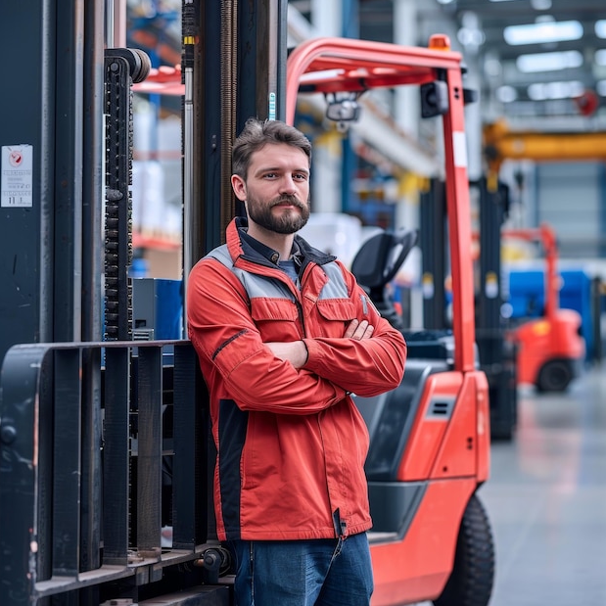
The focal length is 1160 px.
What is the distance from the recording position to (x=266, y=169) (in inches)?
111

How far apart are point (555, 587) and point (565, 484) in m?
3.90

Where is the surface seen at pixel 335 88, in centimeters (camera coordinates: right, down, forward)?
(14, -94, 510)

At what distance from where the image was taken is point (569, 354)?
1915 cm

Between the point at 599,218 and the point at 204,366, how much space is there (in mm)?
44869

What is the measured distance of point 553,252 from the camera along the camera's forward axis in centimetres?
1729

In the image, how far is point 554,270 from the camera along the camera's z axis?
17.7 m

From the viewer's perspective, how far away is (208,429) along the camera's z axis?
10.1 feet

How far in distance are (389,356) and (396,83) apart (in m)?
2.36

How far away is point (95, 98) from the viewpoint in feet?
9.14

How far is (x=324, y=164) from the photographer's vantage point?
1761 centimetres

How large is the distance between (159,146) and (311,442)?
7943 mm

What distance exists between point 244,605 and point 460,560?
2311 mm

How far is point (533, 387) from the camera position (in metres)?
22.1

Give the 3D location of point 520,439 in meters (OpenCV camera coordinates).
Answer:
(2.47, 1.54, 13.22)

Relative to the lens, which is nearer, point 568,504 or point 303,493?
point 303,493

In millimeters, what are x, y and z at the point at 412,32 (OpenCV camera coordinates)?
(1991, -4905, 21138)

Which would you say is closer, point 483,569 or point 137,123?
point 483,569

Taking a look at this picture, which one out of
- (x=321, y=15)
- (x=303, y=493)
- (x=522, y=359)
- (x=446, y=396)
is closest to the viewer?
(x=303, y=493)

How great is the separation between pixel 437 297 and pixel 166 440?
5.14 meters

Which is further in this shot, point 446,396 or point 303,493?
point 446,396

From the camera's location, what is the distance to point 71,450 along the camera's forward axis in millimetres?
2530

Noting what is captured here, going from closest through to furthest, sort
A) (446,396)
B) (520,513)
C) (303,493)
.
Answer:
1. (303,493)
2. (446,396)
3. (520,513)
